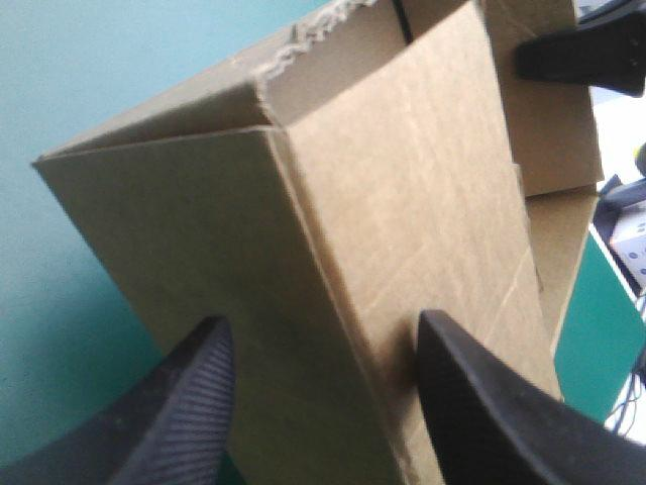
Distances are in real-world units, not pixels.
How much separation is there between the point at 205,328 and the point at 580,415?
71 mm

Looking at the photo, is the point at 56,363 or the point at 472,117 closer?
the point at 472,117

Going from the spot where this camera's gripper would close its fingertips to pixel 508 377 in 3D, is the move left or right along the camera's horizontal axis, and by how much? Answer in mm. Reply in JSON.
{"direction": "right", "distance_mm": 30}

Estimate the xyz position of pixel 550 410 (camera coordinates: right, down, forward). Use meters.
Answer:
(0.034, 0.029, 0.075)

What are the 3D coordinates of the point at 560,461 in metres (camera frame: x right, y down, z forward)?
(0.029, 0.030, 0.061)

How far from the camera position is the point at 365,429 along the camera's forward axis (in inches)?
4.84

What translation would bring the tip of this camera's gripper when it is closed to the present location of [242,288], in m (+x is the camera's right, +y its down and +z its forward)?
(-0.021, -0.014, 0.005)

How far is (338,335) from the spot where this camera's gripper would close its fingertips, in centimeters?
1.3

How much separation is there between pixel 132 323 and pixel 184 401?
28.6 centimetres

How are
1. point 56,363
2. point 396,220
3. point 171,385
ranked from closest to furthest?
1. point 171,385
2. point 396,220
3. point 56,363

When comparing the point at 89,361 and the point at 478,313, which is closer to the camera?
the point at 478,313

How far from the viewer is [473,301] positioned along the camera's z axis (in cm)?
15.5

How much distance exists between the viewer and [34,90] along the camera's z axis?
36.0 cm

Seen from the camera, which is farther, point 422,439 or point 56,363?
point 56,363

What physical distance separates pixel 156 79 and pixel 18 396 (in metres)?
0.26

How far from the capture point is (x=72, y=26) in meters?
0.39

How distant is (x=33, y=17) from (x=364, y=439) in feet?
1.29

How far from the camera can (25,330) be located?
31.0 cm

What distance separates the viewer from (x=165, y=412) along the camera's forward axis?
3.05 inches

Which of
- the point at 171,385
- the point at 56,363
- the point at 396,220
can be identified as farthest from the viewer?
the point at 56,363

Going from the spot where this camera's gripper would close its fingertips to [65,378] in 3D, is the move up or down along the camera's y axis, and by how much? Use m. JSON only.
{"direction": "down", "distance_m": 0.069}

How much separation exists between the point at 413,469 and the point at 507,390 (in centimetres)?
5.3

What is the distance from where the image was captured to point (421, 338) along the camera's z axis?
11.1cm

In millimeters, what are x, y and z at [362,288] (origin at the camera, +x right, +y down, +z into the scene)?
(9, 15, 108)

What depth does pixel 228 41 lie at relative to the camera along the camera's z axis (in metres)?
0.48

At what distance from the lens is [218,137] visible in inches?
3.87
